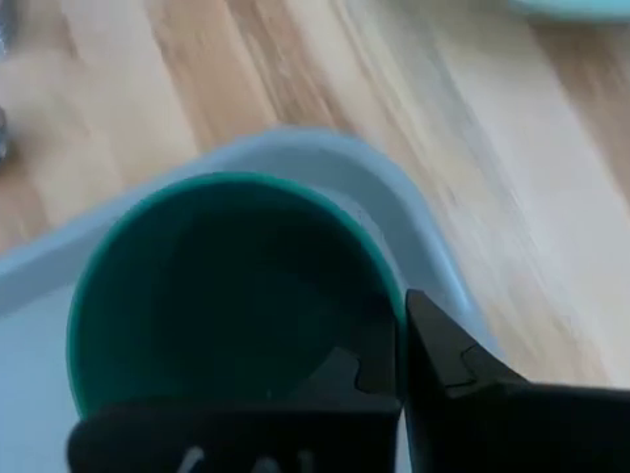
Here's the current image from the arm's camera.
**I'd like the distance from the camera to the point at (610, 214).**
0.174 metres

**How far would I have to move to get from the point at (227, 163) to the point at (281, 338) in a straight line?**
0.091 metres

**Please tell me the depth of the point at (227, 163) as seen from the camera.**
0.195 metres

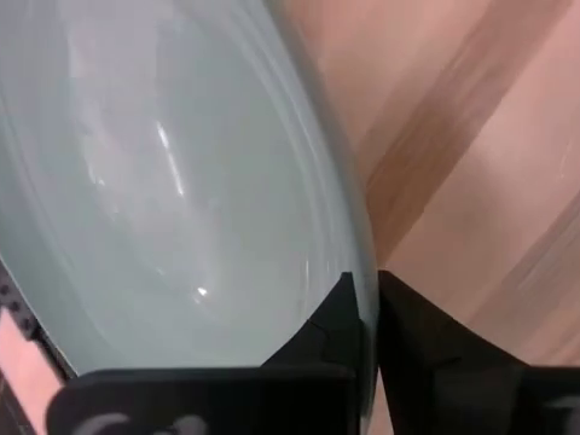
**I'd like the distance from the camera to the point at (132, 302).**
0.204 metres

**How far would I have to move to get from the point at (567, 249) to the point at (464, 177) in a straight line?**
0.049 metres

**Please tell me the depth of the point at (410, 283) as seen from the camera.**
0.177 metres

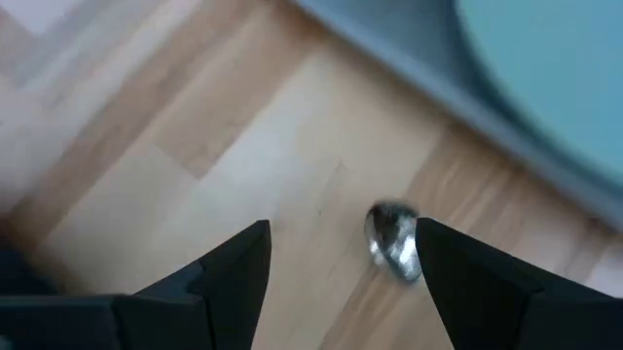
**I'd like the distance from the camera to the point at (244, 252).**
0.079 metres

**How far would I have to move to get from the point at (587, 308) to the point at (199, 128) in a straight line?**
0.174 metres

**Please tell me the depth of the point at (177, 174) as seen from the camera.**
0.172 metres

